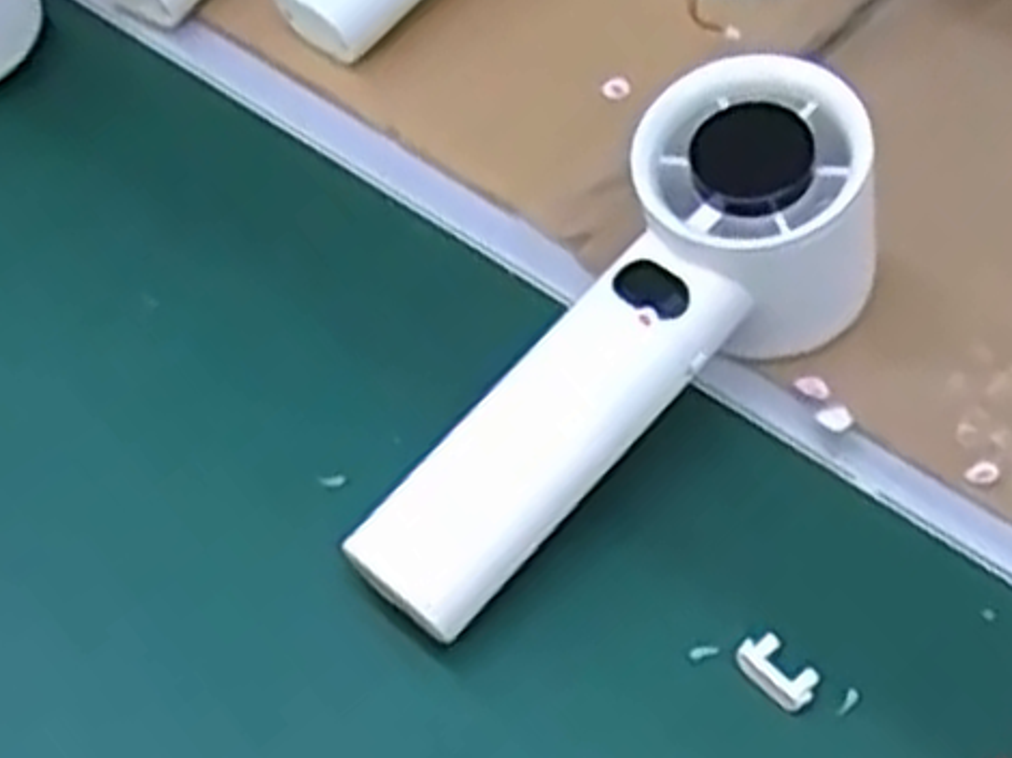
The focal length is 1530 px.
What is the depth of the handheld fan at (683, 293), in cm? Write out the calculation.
Edges: (837, 75), (436, 642)
Actual span ≈ 16.9 cm
Span in the image = √((837 - 436)² + (642 - 75)²) = 694 px
Distance from the camera = focal length × actual span / span in the image = 1530 × 16.9 / 694 = 37.3 cm
